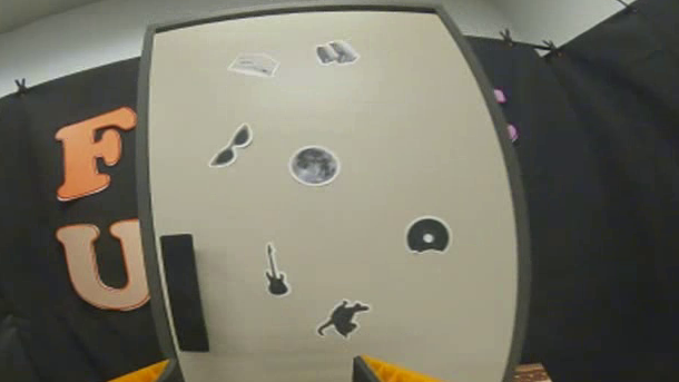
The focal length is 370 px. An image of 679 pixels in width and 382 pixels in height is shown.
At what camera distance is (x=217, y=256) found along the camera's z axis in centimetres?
35.7

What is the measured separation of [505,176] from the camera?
38.2 centimetres

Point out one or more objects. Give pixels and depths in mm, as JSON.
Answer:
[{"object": "cabinet door", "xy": [330, 253], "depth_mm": 366}]

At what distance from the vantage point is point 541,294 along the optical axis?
37.04 inches

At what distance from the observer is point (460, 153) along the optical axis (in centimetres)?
38.5

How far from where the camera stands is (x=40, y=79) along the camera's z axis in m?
1.153

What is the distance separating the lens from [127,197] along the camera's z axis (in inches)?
35.82

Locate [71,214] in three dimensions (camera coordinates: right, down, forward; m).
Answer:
(-0.803, 0.061, 0.852)

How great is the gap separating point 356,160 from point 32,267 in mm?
1072

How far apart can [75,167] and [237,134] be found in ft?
2.797

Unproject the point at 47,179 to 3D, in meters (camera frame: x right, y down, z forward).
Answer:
(-0.905, -0.070, 0.841)

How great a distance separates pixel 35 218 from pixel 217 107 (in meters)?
0.926

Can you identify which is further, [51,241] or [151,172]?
[51,241]

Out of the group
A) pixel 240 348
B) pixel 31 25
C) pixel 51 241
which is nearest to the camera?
pixel 240 348

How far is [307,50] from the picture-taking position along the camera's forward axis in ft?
1.340

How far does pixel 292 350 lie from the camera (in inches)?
13.56

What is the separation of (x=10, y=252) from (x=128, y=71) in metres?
0.805

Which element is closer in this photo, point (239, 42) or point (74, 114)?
point (239, 42)
